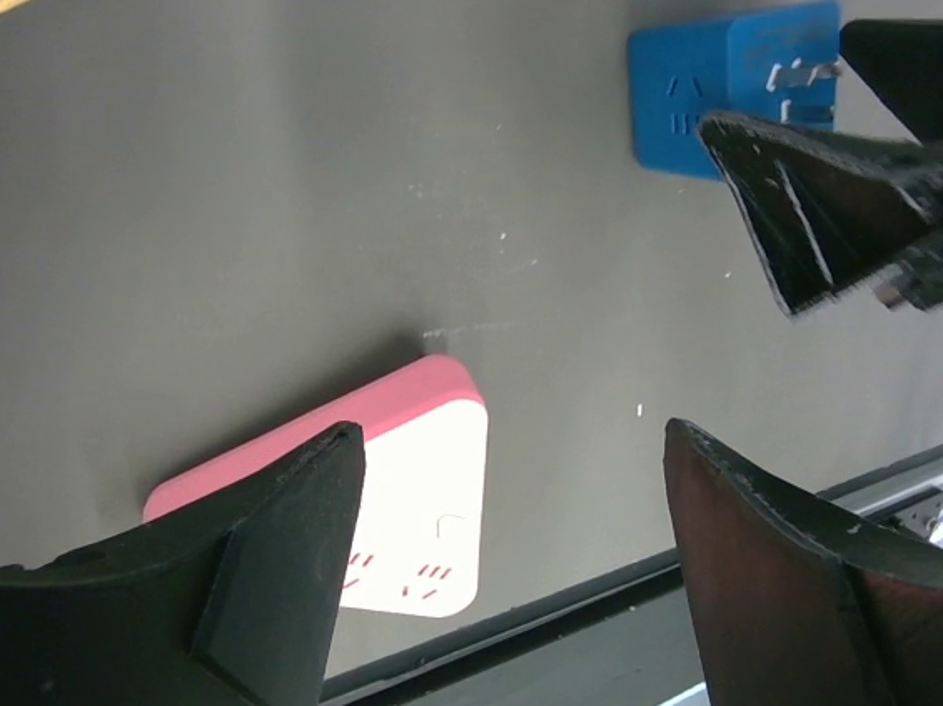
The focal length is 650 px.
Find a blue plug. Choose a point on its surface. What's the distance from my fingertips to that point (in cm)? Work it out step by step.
Where the fingertips would meet: pixel (511, 435), depth ≈ 14.9 cm
Blue plug: pixel (768, 65), depth ≈ 24.0 cm
Ahead = object depth - fingertip depth = 24.0 - 14.9 = 9.1 cm
Right of the fingertips ≈ 9.6 cm
Down from the fingertips ≈ -12.5 cm
Distance = sqrt(ahead^2 + right^2 + down^2) = sqrt(9.1^2 + 9.6^2 + (-12.5)^2) = 18.2 cm
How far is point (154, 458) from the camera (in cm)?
24.4
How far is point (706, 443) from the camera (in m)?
0.12
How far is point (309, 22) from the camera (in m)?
0.21
